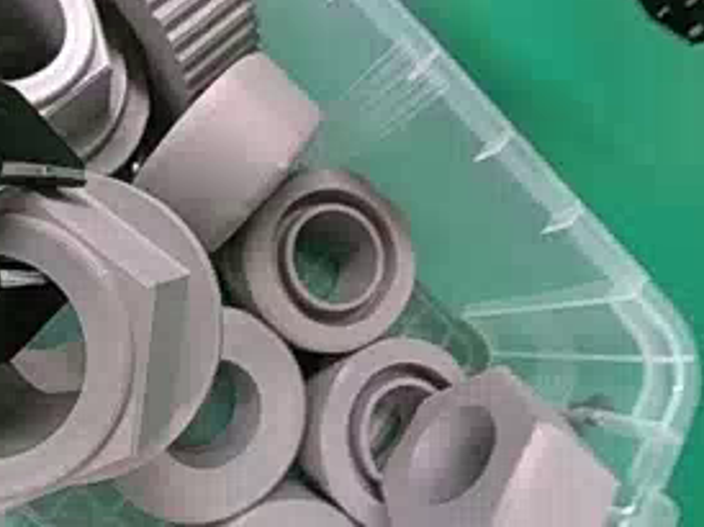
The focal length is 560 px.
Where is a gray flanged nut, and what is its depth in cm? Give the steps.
Pixel: (327, 222)
Opposite edges: (273, 326), (384, 201)
Apparent size = sqrt((384 - 273)**2 + (326 - 201)**2) = 167 px
Real size ~ 9.3 cm
Distance = focal length * real size / apparent size = 560 * 9.3 / 167 = 31.2 cm
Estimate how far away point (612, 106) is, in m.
0.475
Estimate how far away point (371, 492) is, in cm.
28.0
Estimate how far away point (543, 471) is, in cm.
21.4
